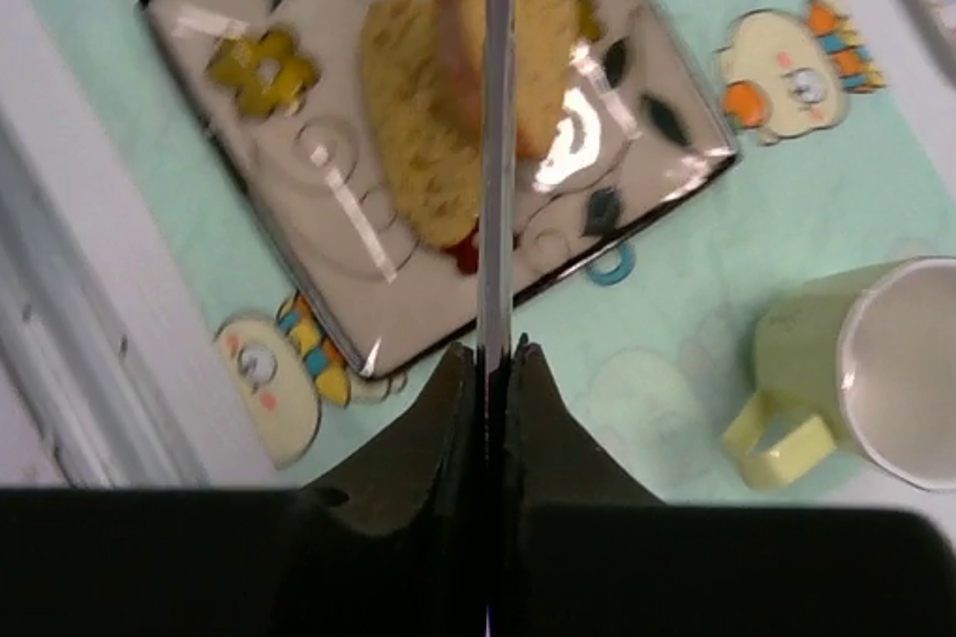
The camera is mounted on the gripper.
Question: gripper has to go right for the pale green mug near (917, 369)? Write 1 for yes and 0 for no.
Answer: 1

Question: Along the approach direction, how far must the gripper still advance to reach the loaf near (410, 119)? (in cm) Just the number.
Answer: 17.8

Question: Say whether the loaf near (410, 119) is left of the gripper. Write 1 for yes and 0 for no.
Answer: 1

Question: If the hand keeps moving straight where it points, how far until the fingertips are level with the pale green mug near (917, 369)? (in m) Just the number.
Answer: 0.066

